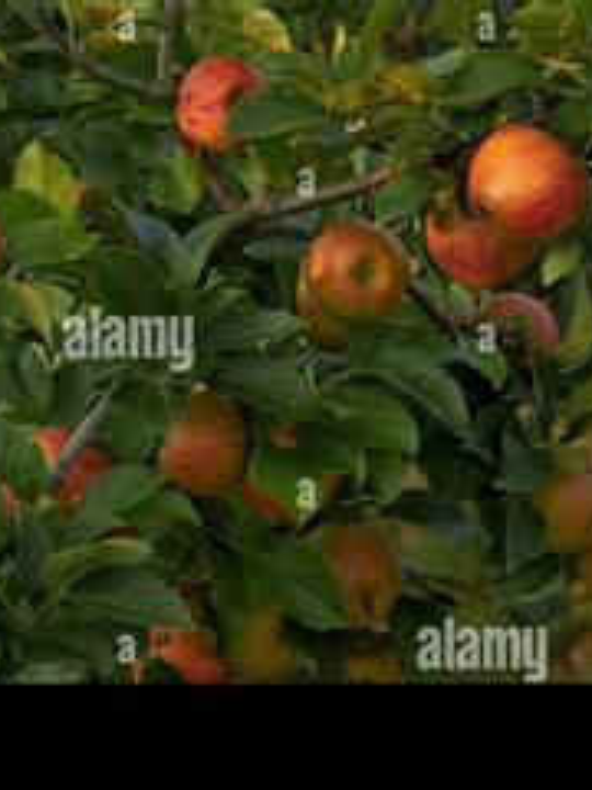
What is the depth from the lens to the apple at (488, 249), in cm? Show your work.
Edges: (425, 217), (529, 265)
Physical span across the view ≈ 11.8 cm
Span in the image = √((529 - 425)² + (265 - 217)²) = 115 px
Focal length ≈ 2350 px
Depth = focal length · physical span / span in the image = 2350 · 11.8 / 115 = 241.1 cm
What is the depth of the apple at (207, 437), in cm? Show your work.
Edges: (201, 391), (201, 497)
Physical span across the view ≈ 10.8 cm
Span in the image = 497 - 391 = 106 px
Depth = focal length · physical span / span in the image = 2350 · 10.8 / 106 = 239.4 cm
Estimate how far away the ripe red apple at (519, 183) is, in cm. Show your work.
Edges: (466, 184), (587, 184)
Physical span across the view ≈ 11.7 cm
Span in the image = 587 - 466 = 121 px
Depth = focal length · physical span / span in the image = 2350 · 11.7 / 121 = 227.2 cm
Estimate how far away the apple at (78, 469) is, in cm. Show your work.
Edges: (40, 427), (71, 504)
Physical span across the view ≈ 8.7 cm
Span in the image = √((71 - 40)² + (504 - 427)²) = 83 px
Depth = focal length · physical span / span in the image = 2350 · 8.7 / 83 = 246.3 cm
